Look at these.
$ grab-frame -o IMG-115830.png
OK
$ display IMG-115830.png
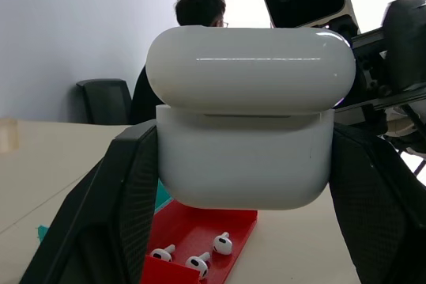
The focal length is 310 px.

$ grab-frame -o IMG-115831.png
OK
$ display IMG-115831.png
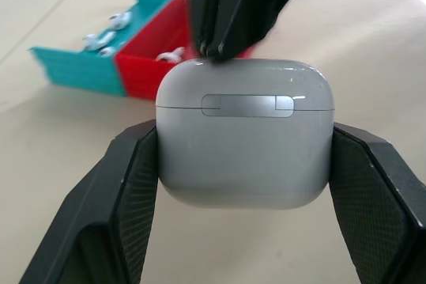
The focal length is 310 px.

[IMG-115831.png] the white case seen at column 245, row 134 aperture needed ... 5.0 cm
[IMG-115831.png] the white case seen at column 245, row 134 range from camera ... 8.7 cm
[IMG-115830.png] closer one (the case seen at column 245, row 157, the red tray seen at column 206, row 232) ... the case
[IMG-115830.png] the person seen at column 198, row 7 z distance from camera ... 106.7 cm
